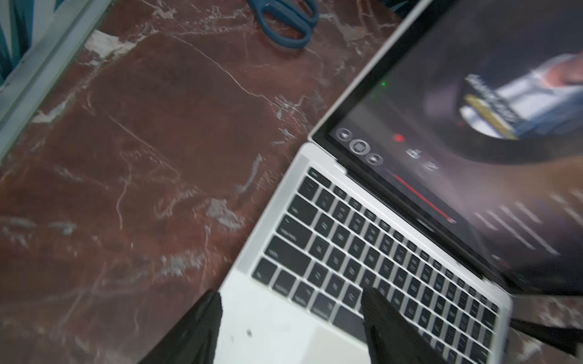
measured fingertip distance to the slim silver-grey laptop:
15.9 centimetres.
